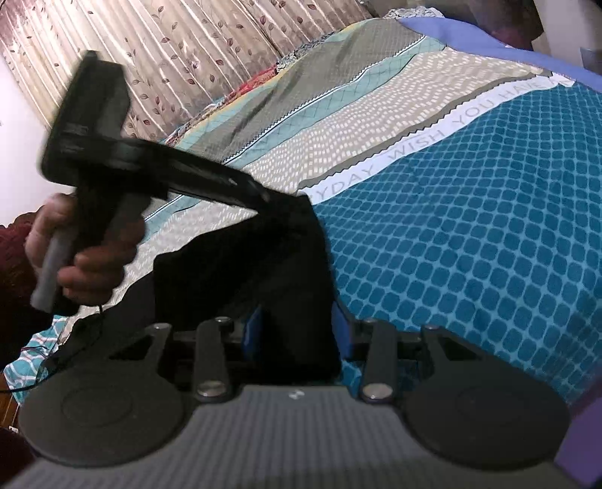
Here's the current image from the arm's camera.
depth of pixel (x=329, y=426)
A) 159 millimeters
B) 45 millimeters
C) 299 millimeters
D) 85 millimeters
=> B) 45 millimeters
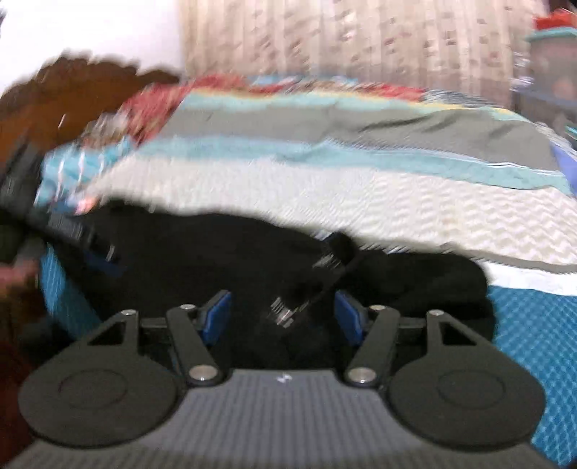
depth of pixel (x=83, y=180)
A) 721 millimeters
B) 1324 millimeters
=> A) 721 millimeters
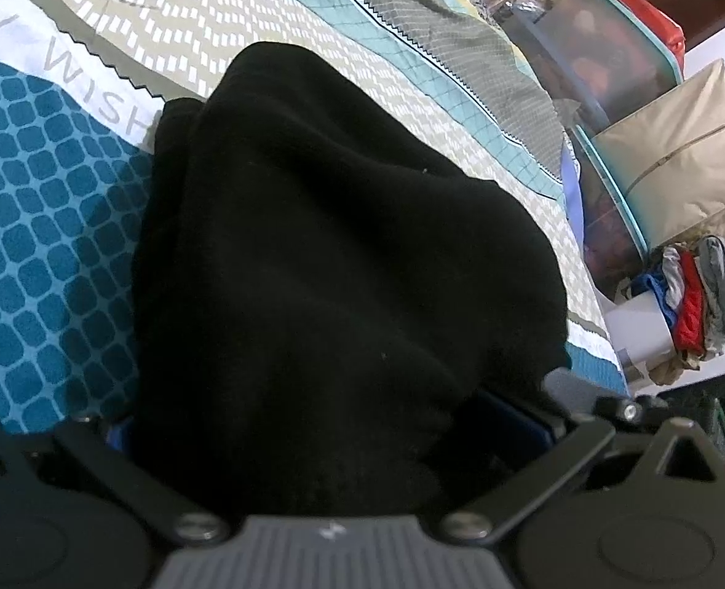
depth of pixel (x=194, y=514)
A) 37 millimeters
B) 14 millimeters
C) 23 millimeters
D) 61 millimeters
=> D) 61 millimeters
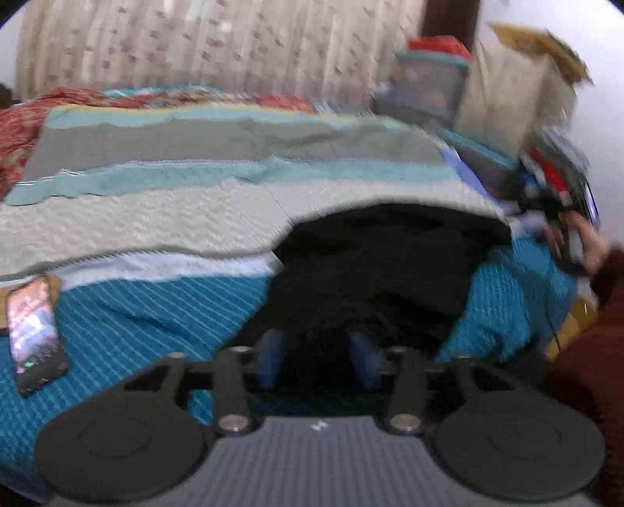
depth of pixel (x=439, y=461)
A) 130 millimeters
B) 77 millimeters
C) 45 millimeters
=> C) 45 millimeters
